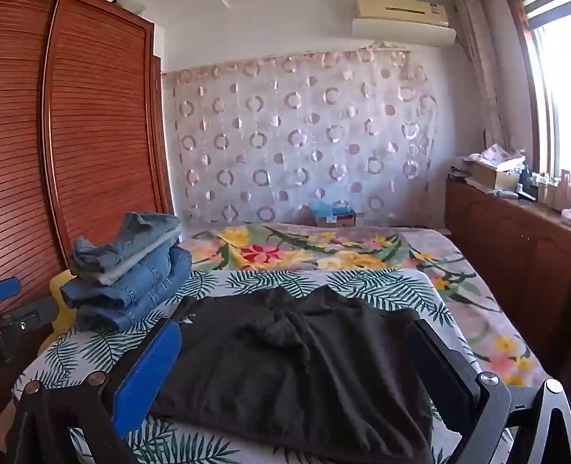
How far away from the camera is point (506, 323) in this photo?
1.959ft

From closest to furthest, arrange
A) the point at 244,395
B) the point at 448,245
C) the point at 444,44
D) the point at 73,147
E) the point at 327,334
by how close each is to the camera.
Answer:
the point at 244,395, the point at 327,334, the point at 73,147, the point at 448,245, the point at 444,44

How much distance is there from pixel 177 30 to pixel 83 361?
2.873 m

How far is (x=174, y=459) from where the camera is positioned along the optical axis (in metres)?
0.179

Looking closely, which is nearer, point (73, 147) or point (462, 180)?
point (73, 147)

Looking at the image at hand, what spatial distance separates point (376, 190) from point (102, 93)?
2005mm

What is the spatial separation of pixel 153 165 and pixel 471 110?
2.466m

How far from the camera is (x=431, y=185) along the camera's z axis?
79.95 inches

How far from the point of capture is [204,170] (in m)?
2.306

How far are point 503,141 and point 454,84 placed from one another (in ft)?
2.170

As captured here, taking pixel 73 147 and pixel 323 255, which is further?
pixel 323 255

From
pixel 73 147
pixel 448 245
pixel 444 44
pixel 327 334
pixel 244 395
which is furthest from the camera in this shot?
pixel 444 44

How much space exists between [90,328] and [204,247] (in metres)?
0.961

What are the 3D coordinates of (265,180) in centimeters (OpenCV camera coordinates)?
(-17.1, -43.2, 224.6)

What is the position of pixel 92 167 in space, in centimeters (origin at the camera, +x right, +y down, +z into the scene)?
(-81.0, -27.9, 90.8)

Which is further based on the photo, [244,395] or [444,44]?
[444,44]

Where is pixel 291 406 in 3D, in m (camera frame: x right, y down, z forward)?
(0.005, 0.183, 0.244)

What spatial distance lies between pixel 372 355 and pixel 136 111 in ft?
4.834

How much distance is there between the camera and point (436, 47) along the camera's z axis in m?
1.660

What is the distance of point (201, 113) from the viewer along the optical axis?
215.8 cm

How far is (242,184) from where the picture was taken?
2.287 m

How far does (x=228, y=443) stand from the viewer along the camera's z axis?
0.678 ft

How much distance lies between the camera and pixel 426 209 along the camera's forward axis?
2085mm
